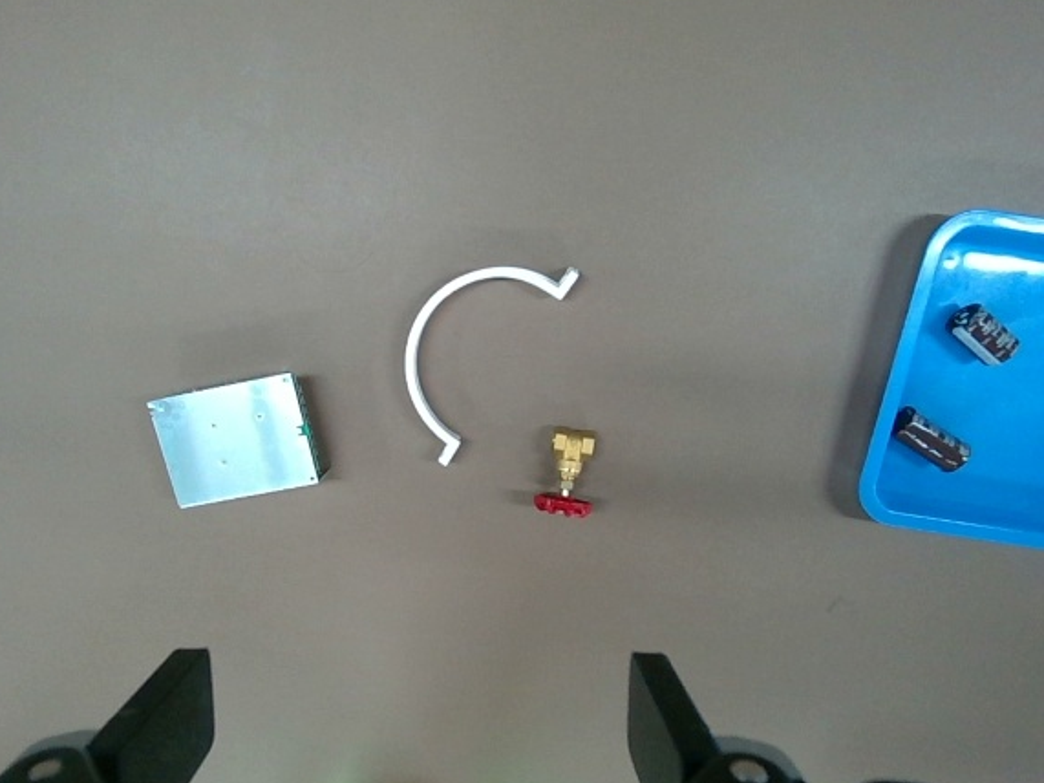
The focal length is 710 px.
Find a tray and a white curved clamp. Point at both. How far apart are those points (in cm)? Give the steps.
Tray: at (984, 255), depth ≈ 58.0 cm
White curved clamp: at (505, 273), depth ≈ 58.8 cm
Offset across the image ≈ 39.6 cm
Depth offset = 58.8 − 58.0 = 0.8 cm
Straight-line distance = √(offset across the image² + depth offset²) = √(39.6² + 0.8²) = 39.6 cm
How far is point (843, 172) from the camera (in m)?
0.57
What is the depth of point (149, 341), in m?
0.63
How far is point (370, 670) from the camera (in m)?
0.69
